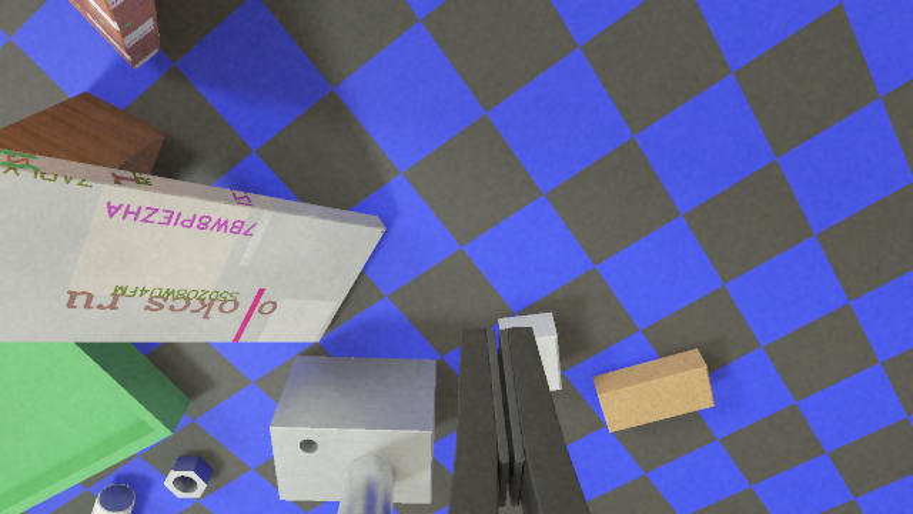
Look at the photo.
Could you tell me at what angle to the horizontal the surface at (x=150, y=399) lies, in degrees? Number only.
90
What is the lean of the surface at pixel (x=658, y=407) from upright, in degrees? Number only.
90
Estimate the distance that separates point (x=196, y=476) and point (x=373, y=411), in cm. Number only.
12
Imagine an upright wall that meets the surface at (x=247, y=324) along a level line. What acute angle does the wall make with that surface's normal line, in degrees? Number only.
35
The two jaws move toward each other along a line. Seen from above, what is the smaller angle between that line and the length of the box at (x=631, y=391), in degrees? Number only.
19
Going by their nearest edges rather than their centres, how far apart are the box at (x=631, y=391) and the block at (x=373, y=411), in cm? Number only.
8
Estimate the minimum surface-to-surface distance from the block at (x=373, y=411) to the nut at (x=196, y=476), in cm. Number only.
6
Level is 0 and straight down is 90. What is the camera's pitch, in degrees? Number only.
62
